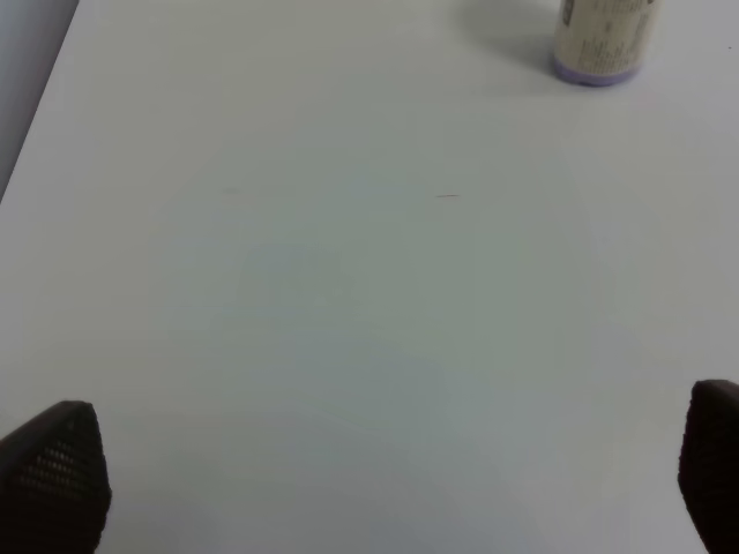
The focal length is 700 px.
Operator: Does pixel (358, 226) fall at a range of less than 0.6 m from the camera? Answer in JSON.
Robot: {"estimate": true}
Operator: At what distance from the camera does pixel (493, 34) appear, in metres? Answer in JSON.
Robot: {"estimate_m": 0.527}
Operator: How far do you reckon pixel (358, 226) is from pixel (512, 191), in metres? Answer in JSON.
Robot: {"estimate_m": 0.100}
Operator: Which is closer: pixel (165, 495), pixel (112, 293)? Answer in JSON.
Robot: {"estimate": "pixel (165, 495)"}
